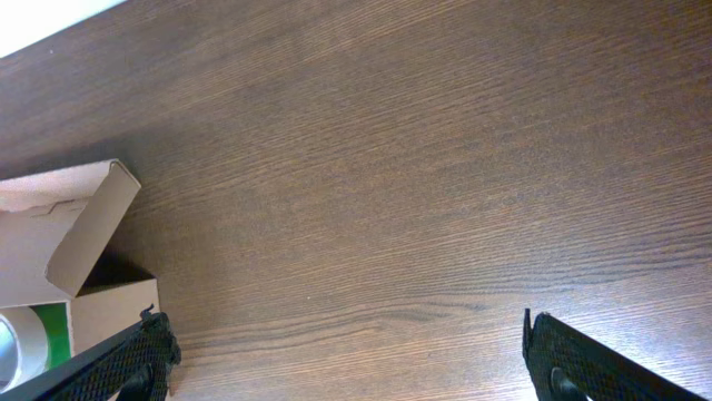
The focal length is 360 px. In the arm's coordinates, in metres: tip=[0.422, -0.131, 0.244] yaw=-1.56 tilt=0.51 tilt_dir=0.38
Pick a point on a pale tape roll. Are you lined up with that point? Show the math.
Pale tape roll: at (20, 319)
Where the gripper would land: (406, 247)
Gap right in the image ≈ -0.370 m
Gap up in the image ≈ -0.073 m
Image right, in the arm's axes = (cos(yaw), sin(yaw)) = (cos(-1.56), sin(-1.56)) = (0.011, -1.000)
Image up, in the arm's axes = (-sin(yaw), cos(yaw)) = (1.000, 0.011)
Move = gap right * image right + gap up * image up = -0.370 * (0.011, -1.000) + (-0.073) * (1.000, 0.011) = (-0.077, 0.369) m
Goal = tip + move = (0.422, -0.131) + (-0.077, 0.369) = (0.345, 0.238) m
Distance to move = sqrt((-0.077)^2 + 0.369^2) = 0.377 m
Lined up (within 0.02 m)? 0.377 >= 0.02, so no
